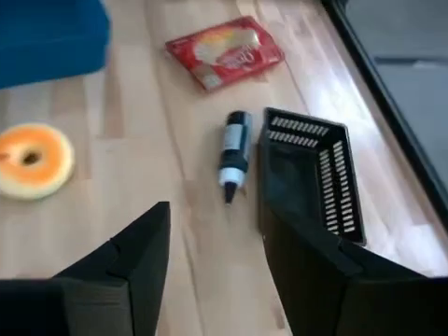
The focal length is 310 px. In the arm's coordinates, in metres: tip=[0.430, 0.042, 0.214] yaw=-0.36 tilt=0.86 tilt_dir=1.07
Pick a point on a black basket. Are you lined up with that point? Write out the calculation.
Black basket: at (307, 173)
Where the gripper would land, going straight down: (167, 290)
Offset right in the image ≈ 0.179 m
Offset up in the image ≈ 0.150 m
Image right, in the arm's axes = (cos(yaw), sin(yaw)) = (cos(-0.36), sin(-0.36)) = (0.936, -0.352)
Image up, in the arm's axes = (-sin(yaw), cos(yaw)) = (0.352, 0.936)
Move = offset right × image right + offset up × image up = 0.179 × (0.936, -0.352) + 0.150 × (0.352, 0.936) = (0.220, 0.077) m
Target = tip + move = (0.430, 0.042) + (0.220, 0.077) = (0.650, 0.119) m
Length of the move = √(0.220² + 0.077²) = 0.233 m
Lined up (within 0.02 m)? 0.233 ≥ 0.02, so no
